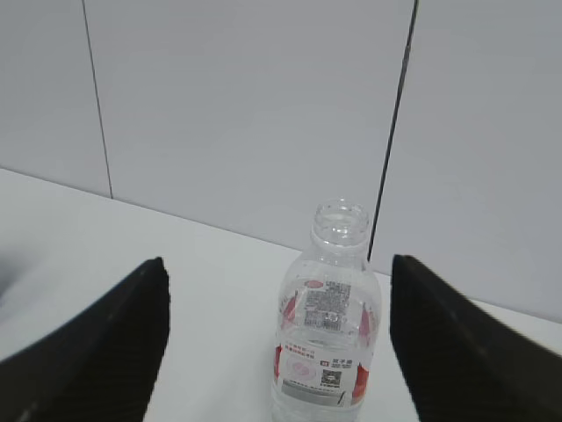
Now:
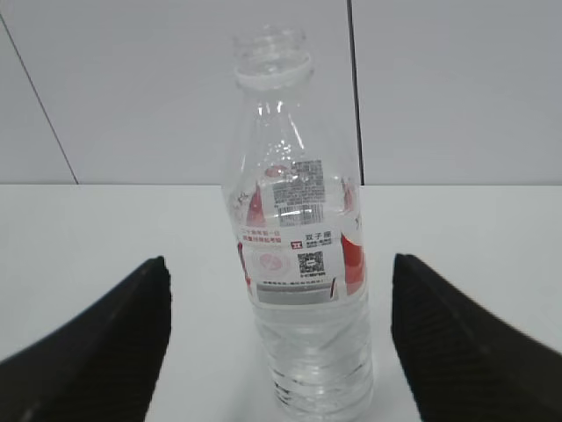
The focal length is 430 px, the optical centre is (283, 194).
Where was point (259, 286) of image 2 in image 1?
[285, 381]
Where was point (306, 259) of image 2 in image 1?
[328, 374]
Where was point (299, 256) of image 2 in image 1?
[323, 371]
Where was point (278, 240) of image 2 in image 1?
[312, 356]
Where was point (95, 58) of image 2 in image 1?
[163, 104]
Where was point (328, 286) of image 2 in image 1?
[338, 395]
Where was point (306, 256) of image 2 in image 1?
[328, 372]
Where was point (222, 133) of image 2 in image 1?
[256, 192]
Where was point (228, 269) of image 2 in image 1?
[239, 323]
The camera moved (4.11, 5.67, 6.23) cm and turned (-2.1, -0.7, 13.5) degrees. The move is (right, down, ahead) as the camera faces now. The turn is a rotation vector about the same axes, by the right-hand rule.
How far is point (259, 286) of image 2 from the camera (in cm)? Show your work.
Match in image 1: (285, 381)
Lens distortion: small
Corrected for the turn = (285, 381) rotated by (2.1, 0.7, -13.5) degrees = (331, 357)
Shift in x = 331 − 259 = 72 px
Pixels from centre = 331 − 283 = 48 px
Depth = (focal length × move right − pixels from centre × move ahead) / shift = (430 × 4.11 − 48 × 6.23) / 72 = (1767.3 − 299.04) / 72 = 1468.26 / 72 = 20.4 cm
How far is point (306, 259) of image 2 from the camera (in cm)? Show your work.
Match in image 1: (328, 374)
Lens distortion: small
Corrected for the turn = (328, 374) rotated by (2.1, 0.7, -13.5) degrees = (371, 340)
Shift in y = 340 − 259 = 81 px
Pixels from centre = 340 − 194 = 146 px
Depth = (focal length × move down − pixels from centre × move ahead) / shift = (430 × 5.67 − 146 × 6.23) / 81 = (2438.1 − 909.58) / 81 = 1528.52 / 81 = 18.9 cm
